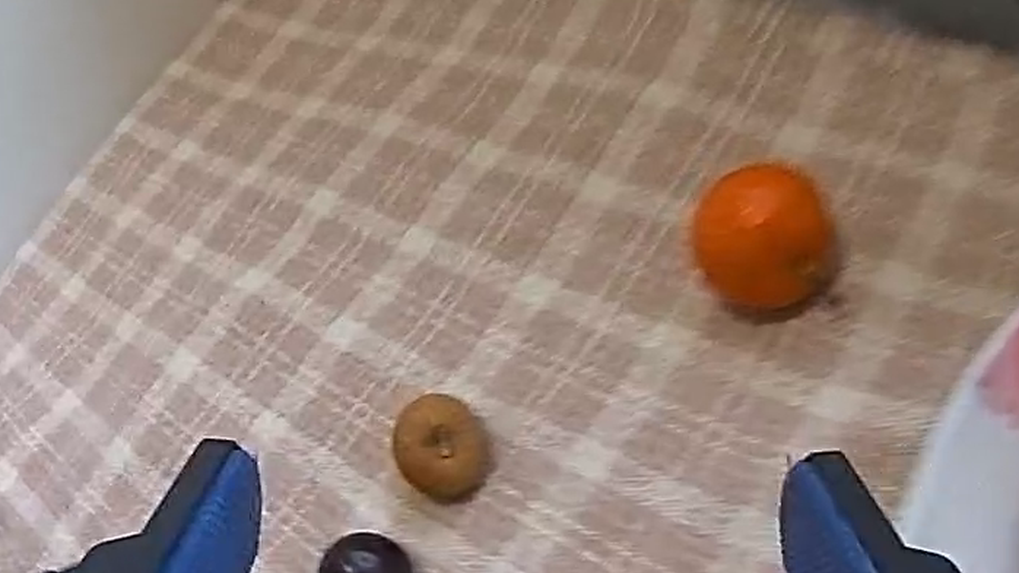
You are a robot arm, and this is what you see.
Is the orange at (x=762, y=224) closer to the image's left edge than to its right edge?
no
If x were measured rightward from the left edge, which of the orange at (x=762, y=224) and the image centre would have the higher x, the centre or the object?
the object
